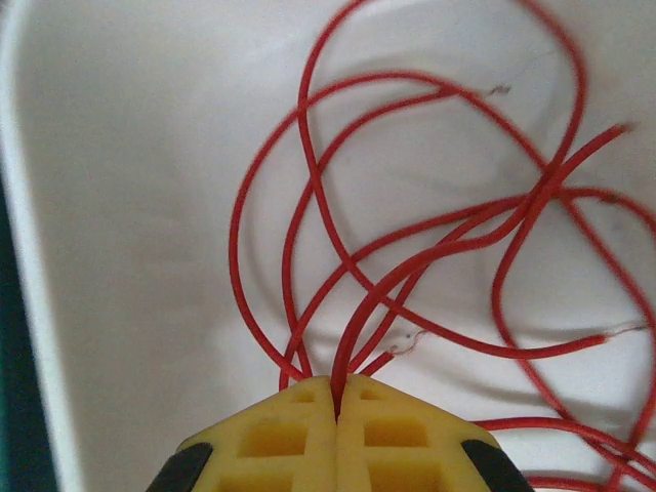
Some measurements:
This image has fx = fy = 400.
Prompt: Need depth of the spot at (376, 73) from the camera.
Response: 13.7 centimetres

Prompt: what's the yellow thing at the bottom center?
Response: gripper fingers

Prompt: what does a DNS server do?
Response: It translates domain names into IP addresses so computers can find each other on a network.

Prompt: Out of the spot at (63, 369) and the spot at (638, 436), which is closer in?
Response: the spot at (63, 369)

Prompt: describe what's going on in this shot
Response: A wrist or hand-held camera looks down into a white container holding loose, tangled red wires. Yellow gripper fingers with black parts at their sides come in from the bottom edge, and a wire runs up from where they meet. A few of the wire ends have thin bare strands sticking out.

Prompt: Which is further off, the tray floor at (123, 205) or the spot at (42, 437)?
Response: the tray floor at (123, 205)

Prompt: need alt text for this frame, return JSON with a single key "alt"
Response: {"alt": "Yellow gripper fingers over a tangle of red wires in a white bin"}

